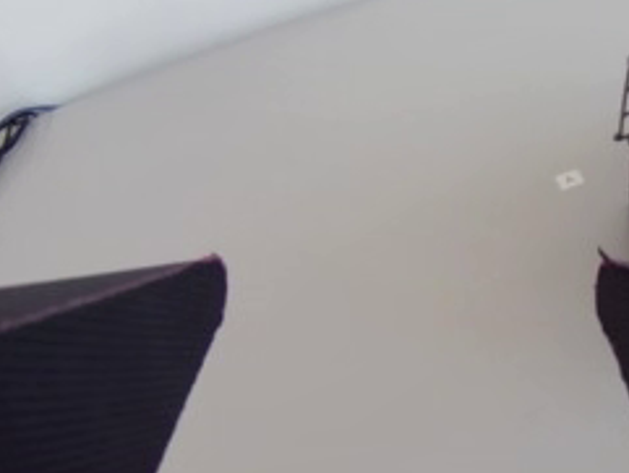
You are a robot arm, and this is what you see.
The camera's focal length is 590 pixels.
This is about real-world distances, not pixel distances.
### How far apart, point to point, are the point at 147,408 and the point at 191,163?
491 millimetres

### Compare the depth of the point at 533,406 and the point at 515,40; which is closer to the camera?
the point at 533,406

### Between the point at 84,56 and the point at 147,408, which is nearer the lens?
the point at 147,408

